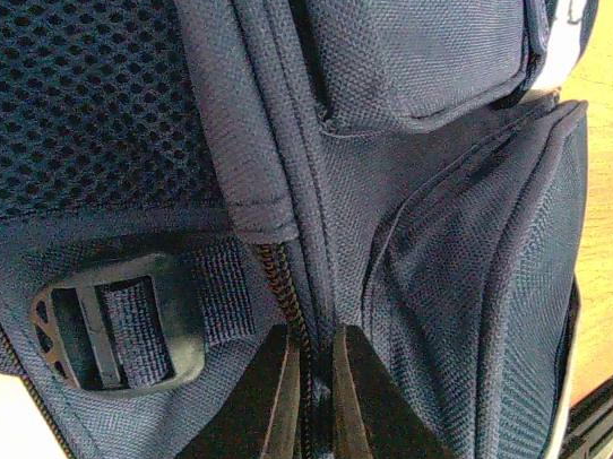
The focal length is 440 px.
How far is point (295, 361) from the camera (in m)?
0.081
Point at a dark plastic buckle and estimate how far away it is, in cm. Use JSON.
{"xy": [75, 334], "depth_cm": 10.6}
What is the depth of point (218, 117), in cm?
8.7
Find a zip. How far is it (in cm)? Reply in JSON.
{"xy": [270, 254], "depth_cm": 9.2}
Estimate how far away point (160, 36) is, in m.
0.102
